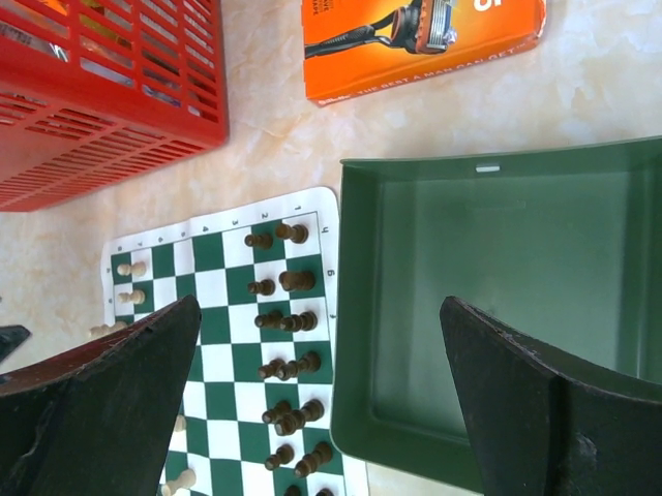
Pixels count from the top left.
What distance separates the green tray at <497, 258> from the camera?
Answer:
281 mm
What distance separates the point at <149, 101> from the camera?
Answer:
313 mm
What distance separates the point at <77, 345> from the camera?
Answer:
524 mm
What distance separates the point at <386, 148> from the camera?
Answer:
326 mm
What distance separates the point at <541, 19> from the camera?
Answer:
259 mm
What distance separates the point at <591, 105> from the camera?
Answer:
259 mm
